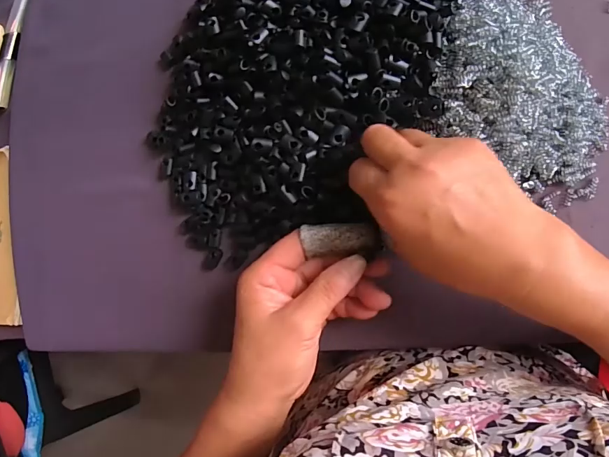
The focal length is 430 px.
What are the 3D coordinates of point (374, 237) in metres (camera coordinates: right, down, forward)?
(0.045, 0.006, 0.276)

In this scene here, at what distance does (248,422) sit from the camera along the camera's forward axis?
25.4 centimetres

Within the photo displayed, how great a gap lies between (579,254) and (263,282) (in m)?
0.19

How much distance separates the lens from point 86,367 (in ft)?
3.51

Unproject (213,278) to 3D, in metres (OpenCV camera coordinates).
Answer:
(-0.074, 0.038, 0.343)

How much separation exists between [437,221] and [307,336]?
0.10m

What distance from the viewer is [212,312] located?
344mm

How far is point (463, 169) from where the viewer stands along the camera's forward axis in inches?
8.65

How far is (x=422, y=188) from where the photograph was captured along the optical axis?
0.22 metres

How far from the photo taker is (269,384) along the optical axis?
0.25 m

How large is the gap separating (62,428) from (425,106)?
37.44 inches

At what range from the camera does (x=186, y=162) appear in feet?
1.11

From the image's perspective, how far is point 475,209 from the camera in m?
0.21

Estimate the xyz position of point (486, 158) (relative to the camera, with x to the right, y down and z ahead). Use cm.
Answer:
(9.9, -4.3, 22.3)

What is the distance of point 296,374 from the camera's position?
0.833 feet
